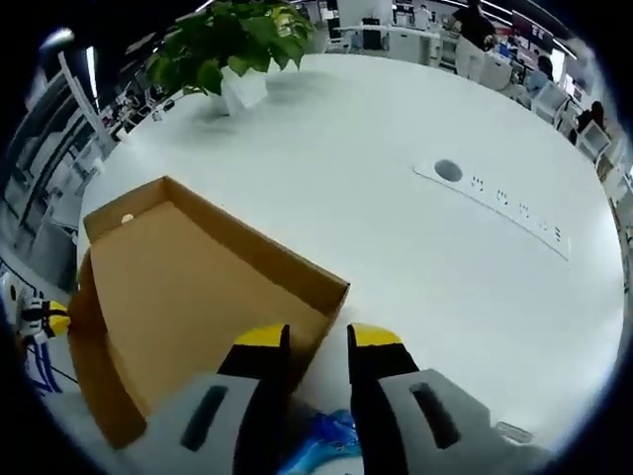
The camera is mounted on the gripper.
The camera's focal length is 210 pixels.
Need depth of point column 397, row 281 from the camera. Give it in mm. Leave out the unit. 173
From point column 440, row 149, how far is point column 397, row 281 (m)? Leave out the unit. 0.209
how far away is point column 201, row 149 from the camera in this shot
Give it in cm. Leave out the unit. 35.1
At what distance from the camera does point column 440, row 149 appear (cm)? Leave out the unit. 24.7
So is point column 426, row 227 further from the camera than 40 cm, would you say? Nope.
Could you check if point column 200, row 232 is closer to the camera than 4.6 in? Nope.
